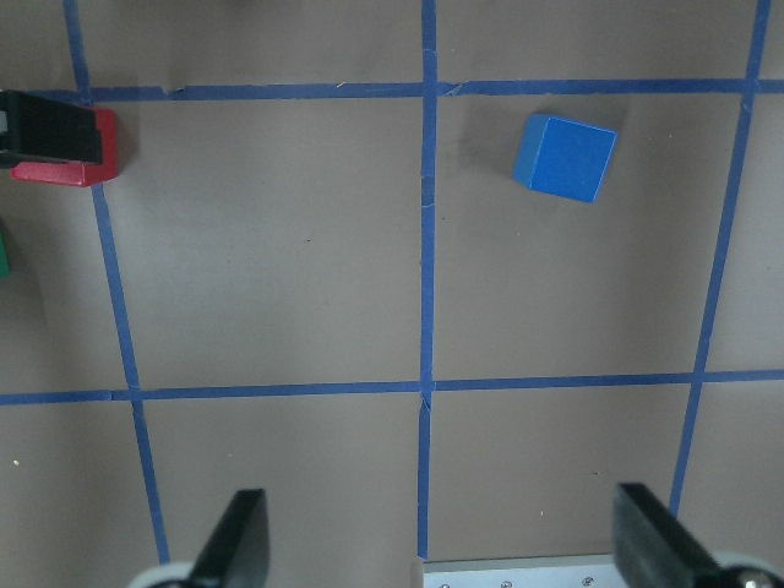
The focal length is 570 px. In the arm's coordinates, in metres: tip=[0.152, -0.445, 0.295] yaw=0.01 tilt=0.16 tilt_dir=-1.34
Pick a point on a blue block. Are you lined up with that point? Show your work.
Blue block: at (565, 153)
Spot straight below the gripper: (395, 267)
Offset right in the image ≈ 0.113 m
Offset up in the image ≈ 0.086 m
Image right, in the arm's axes = (cos(yaw), sin(yaw)) = (cos(0.01), sin(0.01)) = (1.000, 0.010)
Image up, in the arm's axes = (-sin(yaw), cos(yaw)) = (-0.010, 1.000)
Move = offset right × image right + offset up × image up = 0.113 × (1.000, 0.010) + 0.086 × (-0.010, 1.000) = (0.112, 0.087) m
Target = tip + move = (0.152, -0.445) + (0.112, 0.087) = (0.264, -0.358) m
Length of the move = √(0.112² + 0.087²) = 0.142 m
Lined up (within 0.02 m)? 0.142 ≥ 0.02, so no
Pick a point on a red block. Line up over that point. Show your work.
Red block: at (66, 174)
Spot straight below the gripper: (395, 267)
Offset right in the image ≈ -0.215 m
Offset up in the image ≈ 0.081 m
Image right, in the arm's axes = (cos(yaw), sin(yaw)) = (cos(0.01), sin(0.01)) = (1.000, 0.010)
Image up, in the arm's axes = (-sin(yaw), cos(yaw)) = (-0.010, 1.000)
Move = offset right × image right + offset up × image up = -0.215 × (1.000, 0.010) + 0.081 × (-0.010, 1.000) = (-0.216, 0.079) m
Target = tip + move = (0.152, -0.445) + (-0.216, 0.079) = (-0.064, -0.366) m
Length of the move = √((-0.216)² + 0.079²) = 0.230 m
Lined up already (within 0.02 m)? 0.230 ≥ 0.02, so no
